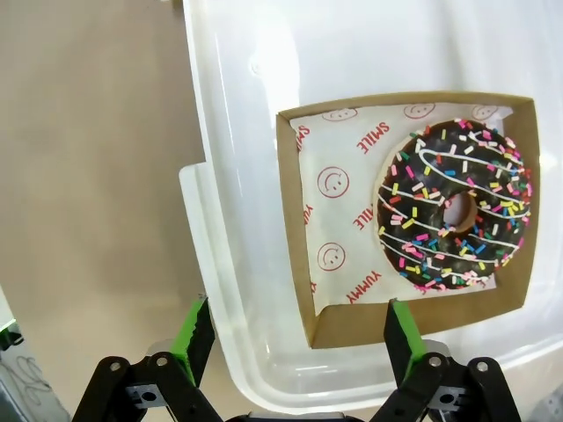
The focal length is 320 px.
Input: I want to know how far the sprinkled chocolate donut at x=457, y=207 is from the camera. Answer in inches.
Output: 6.2 in.
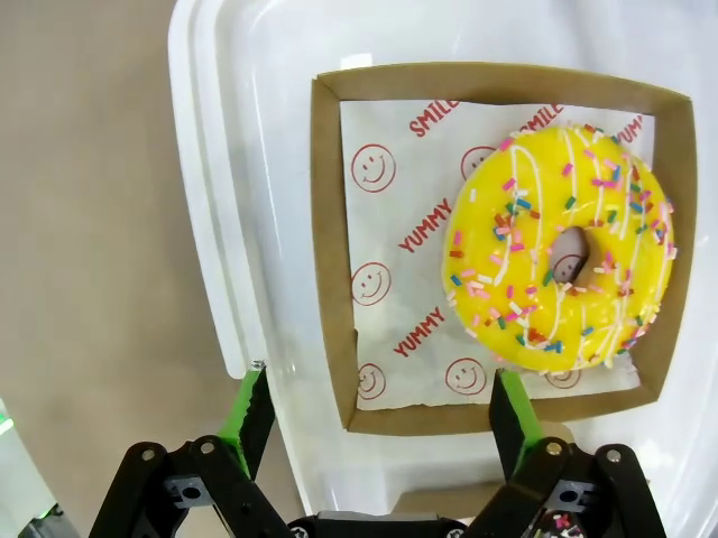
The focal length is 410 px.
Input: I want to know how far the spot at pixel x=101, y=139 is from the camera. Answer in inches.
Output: 6.5 in.
